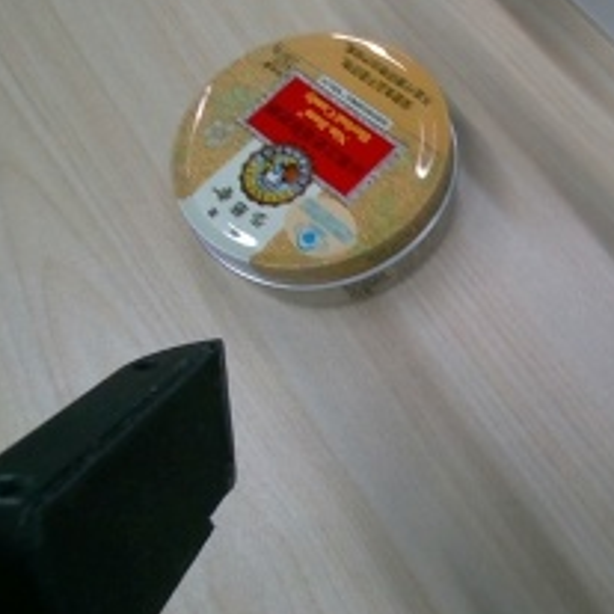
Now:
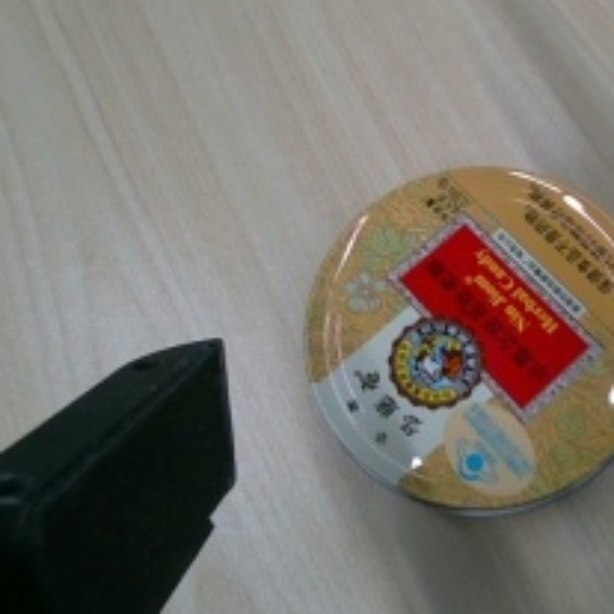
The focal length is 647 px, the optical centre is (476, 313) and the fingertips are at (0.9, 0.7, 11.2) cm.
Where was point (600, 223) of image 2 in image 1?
[401, 62]
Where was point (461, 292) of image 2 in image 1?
[294, 123]
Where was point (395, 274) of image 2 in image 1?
[243, 117]
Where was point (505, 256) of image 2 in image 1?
[328, 94]
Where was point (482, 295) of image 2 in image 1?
[311, 123]
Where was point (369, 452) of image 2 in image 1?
[226, 241]
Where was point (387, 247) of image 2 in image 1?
[234, 100]
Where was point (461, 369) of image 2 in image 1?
[296, 175]
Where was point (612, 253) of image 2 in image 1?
[412, 81]
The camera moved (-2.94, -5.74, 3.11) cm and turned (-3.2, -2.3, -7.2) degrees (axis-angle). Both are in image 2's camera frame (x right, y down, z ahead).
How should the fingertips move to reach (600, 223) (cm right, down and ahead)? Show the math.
In image 1: (401, 62)
Lens distortion: small
Without the rotation = (401, 62) rotated by (3.2, 2.3, 7.2) degrees = (461, 14)
Shift in y = 14 - 223 = -209 px
Pixels from centre = 14 - 313 = -299 px
Depth = (focal length · move down - pixels from centre · move ahead) / shift = (647 · (-5.74) - (-299) · 3.11) / (-209) = (-3713.78 - (-929.89)) / (-209) = -2783.89 / (-209) = 13.3 cm
Right of the camera = (x - centre x) · depth / focal length = (600 - 476) · 13.3 / 647 = 2.5 cm
Down from the camera = (y - centre y) · depth / focal length = (223 - 313) · 13.3 / 647 = -1.9 cm
From the fingertips = (right, down, depth) - fingertips = (2.5, -1.9, 13.3) - (0.9, 0.7, 11.2) = (1.6, -2.6, 2.1) cm
Between the fingers? no
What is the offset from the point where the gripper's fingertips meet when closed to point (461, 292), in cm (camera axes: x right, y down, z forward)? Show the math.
In image 1: (294, 123)
Lens distortion: small
Without the rotation = (294, 123) rotated by (3.2, 2.3, 7.2) degrees = (346, 65)
Shift in y = 65 - 292 = -227 px
Pixels from centre = 65 - 313 = -248 px
Depth = (focal length · move down - pixels from centre · move ahead) / shift = (647 · (-5.74) - (-248) · 3.11) / (-227) = (-3713.78 - (-771.28)) / (-227) = -2942.5 / (-227) = 13.0 cm
Right of the camera = (x - centre x) · depth / focal length = (461 - 476) · 13.0 / 647 = -0.3 cm
Down from the camera = (y - centre y) · depth / focal length = (292 - 313) · 13.0 / 647 = -0.4 cm
From the fingertips = (right, down, depth) - fingertips = (-0.3, -0.4, 13.0) - (0.9, 0.7, 11.2) = (-1.2, -1.1, 1.8) cm
Between the fingers? no
